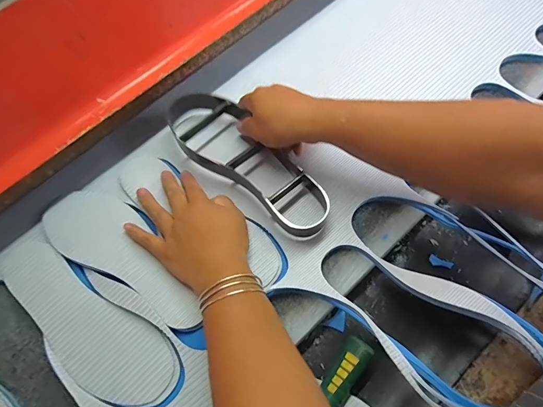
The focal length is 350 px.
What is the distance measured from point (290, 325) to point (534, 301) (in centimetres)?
26.4

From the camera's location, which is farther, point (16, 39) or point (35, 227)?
point (35, 227)

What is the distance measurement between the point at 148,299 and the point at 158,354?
0.191ft

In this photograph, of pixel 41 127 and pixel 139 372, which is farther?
pixel 41 127

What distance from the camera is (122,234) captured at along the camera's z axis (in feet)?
1.377

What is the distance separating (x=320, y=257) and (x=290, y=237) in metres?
0.042

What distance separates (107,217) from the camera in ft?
1.412

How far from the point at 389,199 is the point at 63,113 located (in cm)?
38.3

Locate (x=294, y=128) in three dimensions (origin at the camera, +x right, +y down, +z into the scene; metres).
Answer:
(0.025, -0.078, 0.378)

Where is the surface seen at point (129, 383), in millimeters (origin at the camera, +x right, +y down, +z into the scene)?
(-145, 185, 359)

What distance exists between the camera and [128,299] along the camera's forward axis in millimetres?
382

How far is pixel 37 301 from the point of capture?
0.392m

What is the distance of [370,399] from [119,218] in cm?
35.1

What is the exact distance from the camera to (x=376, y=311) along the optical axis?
404mm

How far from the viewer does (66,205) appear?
438 millimetres

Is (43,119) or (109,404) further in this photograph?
(43,119)

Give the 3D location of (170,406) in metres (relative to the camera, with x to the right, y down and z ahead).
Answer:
(-0.098, 0.199, 0.339)

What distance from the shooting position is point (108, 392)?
0.352 metres

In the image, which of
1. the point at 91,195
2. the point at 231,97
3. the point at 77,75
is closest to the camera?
the point at 77,75

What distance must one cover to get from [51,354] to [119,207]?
17.1 cm

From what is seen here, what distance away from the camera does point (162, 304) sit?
0.378 metres

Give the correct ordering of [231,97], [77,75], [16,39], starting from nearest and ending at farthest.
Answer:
[16,39]
[77,75]
[231,97]

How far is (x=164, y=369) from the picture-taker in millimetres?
362
